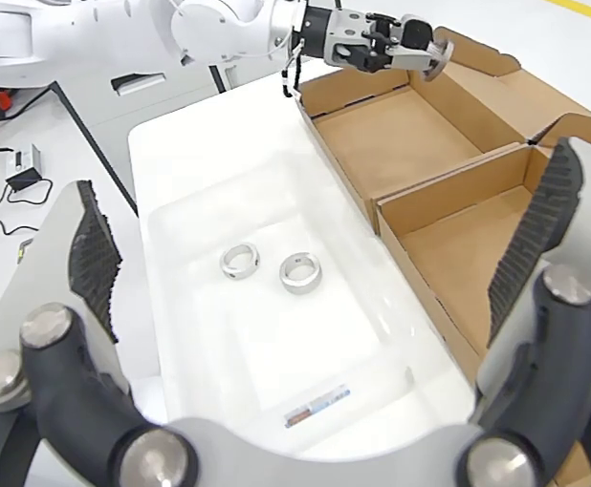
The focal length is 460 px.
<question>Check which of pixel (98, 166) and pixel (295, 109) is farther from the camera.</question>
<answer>pixel (98, 166)</answer>
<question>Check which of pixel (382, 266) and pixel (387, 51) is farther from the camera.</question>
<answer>pixel (382, 266)</answer>
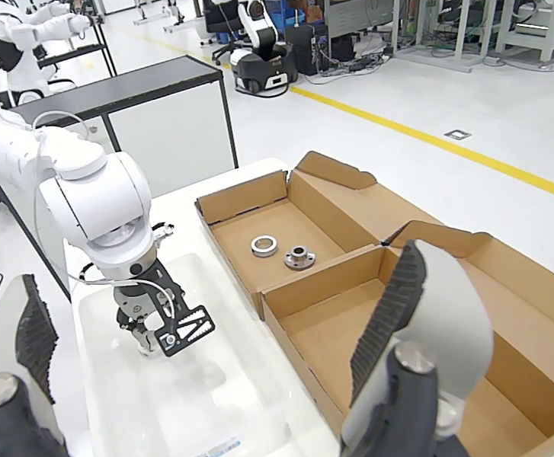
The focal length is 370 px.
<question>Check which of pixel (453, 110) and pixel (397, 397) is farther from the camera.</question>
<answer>pixel (453, 110)</answer>
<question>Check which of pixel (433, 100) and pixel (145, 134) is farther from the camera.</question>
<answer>pixel (433, 100)</answer>
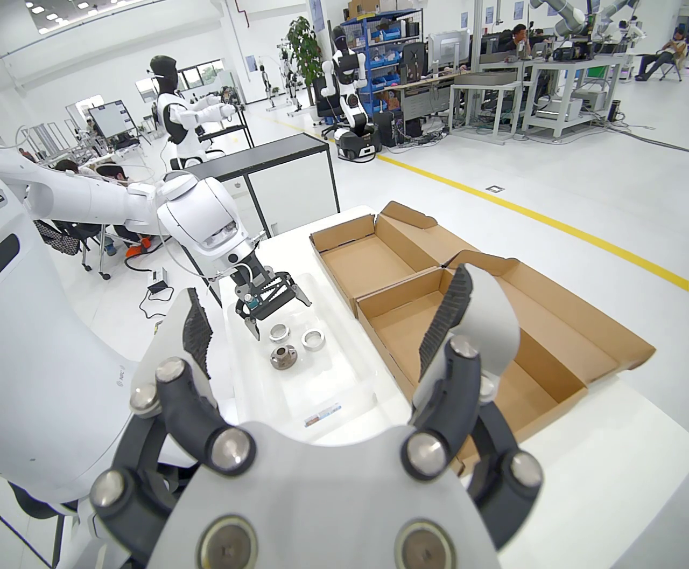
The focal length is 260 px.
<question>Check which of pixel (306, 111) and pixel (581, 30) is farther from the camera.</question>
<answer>pixel (306, 111)</answer>
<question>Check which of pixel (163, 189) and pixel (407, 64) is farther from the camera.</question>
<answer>pixel (407, 64)</answer>
